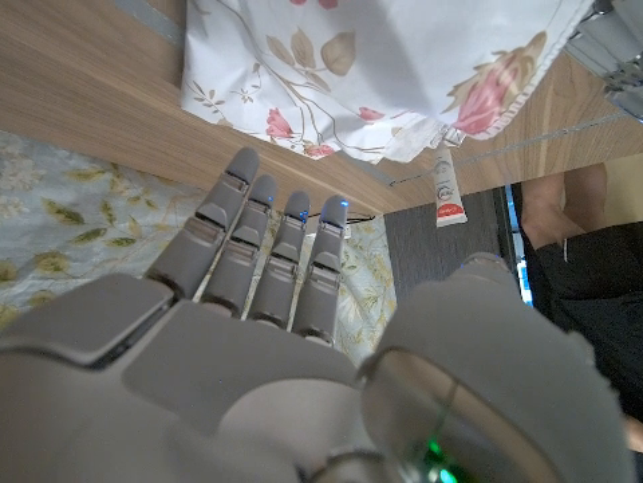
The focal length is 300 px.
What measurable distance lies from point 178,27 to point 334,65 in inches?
6.24

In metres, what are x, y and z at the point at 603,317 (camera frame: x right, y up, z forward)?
(1.011, -0.256, 1.184)

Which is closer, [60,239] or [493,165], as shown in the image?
[60,239]

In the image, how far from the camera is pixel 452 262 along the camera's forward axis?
1885 millimetres

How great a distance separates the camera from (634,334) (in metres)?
1.15

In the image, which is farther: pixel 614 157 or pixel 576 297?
pixel 576 297

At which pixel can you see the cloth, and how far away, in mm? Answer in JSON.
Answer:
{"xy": [367, 67], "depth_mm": 156}

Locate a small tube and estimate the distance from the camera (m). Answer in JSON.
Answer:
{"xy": [446, 188], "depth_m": 0.453}

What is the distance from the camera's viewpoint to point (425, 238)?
1926mm

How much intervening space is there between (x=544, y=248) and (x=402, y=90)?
4.559 feet

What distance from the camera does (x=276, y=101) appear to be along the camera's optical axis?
0.29 meters

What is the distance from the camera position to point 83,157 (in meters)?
0.39

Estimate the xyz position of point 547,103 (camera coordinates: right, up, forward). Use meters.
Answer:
(0.286, 0.162, 0.420)

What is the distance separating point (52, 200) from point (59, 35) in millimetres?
211

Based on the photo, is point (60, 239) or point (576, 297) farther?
point (576, 297)

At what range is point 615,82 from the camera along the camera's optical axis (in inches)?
8.93

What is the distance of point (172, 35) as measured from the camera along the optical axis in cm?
24.2

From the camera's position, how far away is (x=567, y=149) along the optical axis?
1.856 ft

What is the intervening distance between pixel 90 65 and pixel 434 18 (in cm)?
29.2
